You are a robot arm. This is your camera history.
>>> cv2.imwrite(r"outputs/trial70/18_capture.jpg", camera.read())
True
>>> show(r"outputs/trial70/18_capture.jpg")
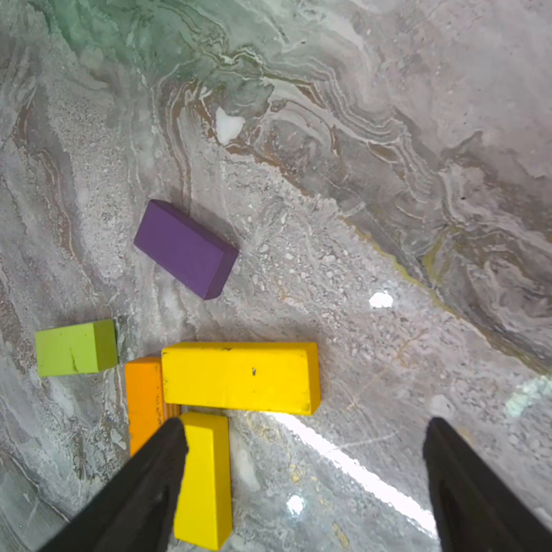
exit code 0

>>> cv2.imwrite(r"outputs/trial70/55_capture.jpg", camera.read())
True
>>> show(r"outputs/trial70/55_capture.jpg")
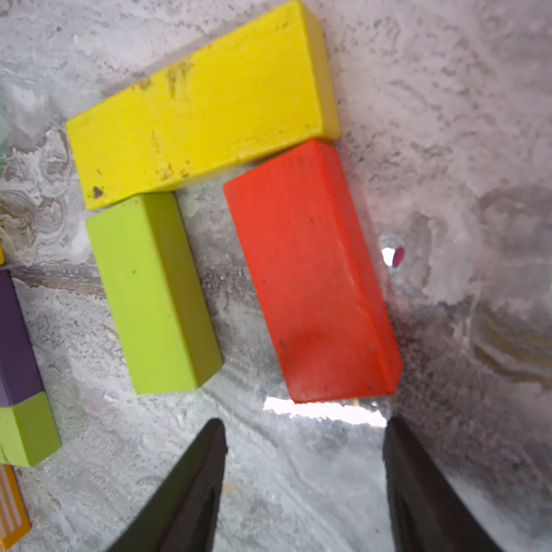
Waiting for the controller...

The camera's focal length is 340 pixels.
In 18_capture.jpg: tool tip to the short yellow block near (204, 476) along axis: 0.049 m
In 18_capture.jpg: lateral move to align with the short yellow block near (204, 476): 0.053 m to the left
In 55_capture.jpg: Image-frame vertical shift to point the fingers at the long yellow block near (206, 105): up
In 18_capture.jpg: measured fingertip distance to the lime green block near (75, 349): 0.195 m
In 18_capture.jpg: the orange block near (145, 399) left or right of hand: left
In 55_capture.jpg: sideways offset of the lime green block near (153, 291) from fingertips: 0.048 m to the left
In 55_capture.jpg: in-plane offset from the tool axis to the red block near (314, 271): 0.003 m to the right / 0.046 m up
